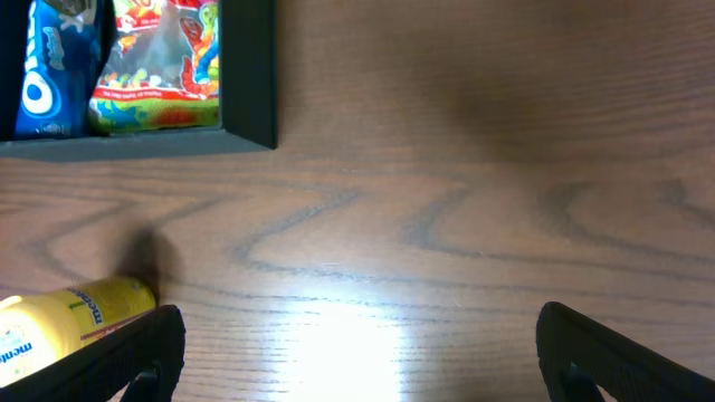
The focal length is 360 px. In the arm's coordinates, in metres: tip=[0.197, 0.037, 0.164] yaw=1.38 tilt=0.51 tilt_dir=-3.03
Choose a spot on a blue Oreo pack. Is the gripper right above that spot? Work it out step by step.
Blue Oreo pack: pixel (63, 55)
Where the gripper would land: (394, 259)
Gap right in the picture ≈ -0.242 m
Gap up in the picture ≈ 0.150 m
Picture right, in the arm's axes = (cos(yaw), sin(yaw)) = (cos(1.38), sin(1.38)) = (0.190, 0.982)
Picture up, in the arm's axes = (-sin(yaw), cos(yaw)) = (-0.982, 0.190)
Move = gap right * picture right + gap up * picture up = -0.242 * (0.190, 0.982) + 0.150 * (-0.982, 0.190) = (-0.193, -0.209) m
New position = tip + move = (0.197, 0.037) + (-0.193, -0.209) = (0.004, -0.172) m
Length of the move = sqrt((-0.193)^2 + (-0.209)^2) = 0.284 m
Lined up (within 0.02 m)? 0.284 >= 0.02, so no
